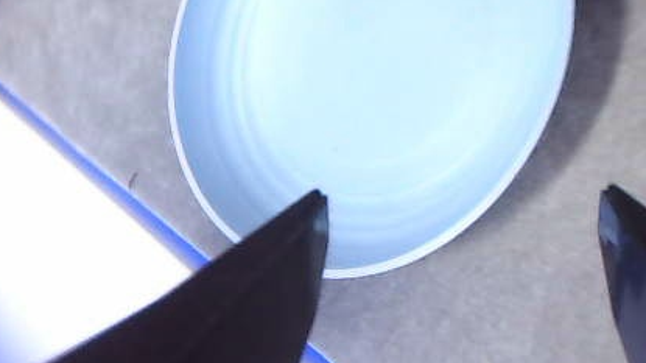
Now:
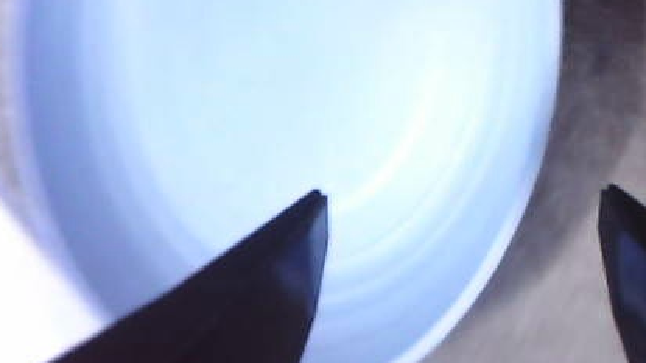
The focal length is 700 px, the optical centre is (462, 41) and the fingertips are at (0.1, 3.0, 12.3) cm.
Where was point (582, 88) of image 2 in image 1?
[583, 51]
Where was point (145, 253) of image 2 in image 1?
[261, 203]
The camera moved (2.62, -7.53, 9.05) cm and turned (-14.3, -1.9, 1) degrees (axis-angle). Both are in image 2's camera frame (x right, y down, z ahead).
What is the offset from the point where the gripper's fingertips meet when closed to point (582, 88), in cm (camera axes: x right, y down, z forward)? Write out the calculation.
Match in image 1: (583, 51)
Lens distortion: small
Corrected for the turn = (583, 51) rotated by (14.3, 1.9, -1) degrees = (610, -130)
Parallax in y = -130 - 88 = -218 px
Pixels from centre = -130 - 41 = -171 px
Depth = (focal length · move down - pixels from centre · move ahead) / parallax = (700 · (-7.53) - (-171) · 9.05) / (-218) = (-5271 - (-1547.55)) / (-218) = -3723.45 / (-218) = 17.1 cm
Right of the camera = (x - centre x) · depth / focal length = (582 - 462) · 17.1 / 700 = 2.9 cm
Down from the camera = (y - centre y) · depth / focal length = (88 - 41) · 17.1 / 700 = 1.1 cm
Offset = (right, down, depth) - fingertips = (2.9, 1.1, 17.1) - (0.1, 3.0, 12.3) = (2.8, -1.9, 4.8) cm
Between the fingers? no
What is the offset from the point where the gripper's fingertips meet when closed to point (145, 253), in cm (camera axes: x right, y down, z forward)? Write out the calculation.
Match in image 1: (261, 203)
Lens distortion: small
Corrected for the turn = (261, 203) rotated by (14.3, 1.9, -1) degrees = (292, 28)
Parallax in y = 28 - 253 = -225 px
Pixels from centre = 28 - 41 = -13 px
Depth = (focal length · move down - pixels from centre · move ahead) / parallax = (700 · (-7.53) - (-13) · 9.05) / (-225) = (-5271 - (-117.65)) / (-225) = -5153.35 / (-225) = 22.9 cm
Right of the camera = (x - centre x) · depth / focal length = (145 - 462) · 22.9 / 700 = -10.4 cm
Down from the camera = (y - centre y) · depth / focal length = (253 - 41) · 22.9 / 700 = 6.9 cm
Offset = (right, down, depth) - fingertips = (-10.4, 6.9, 22.9) - (0.1, 3.0, 12.3) = (-10.5, 3.9, 10.6) cm
Between the fingers? no
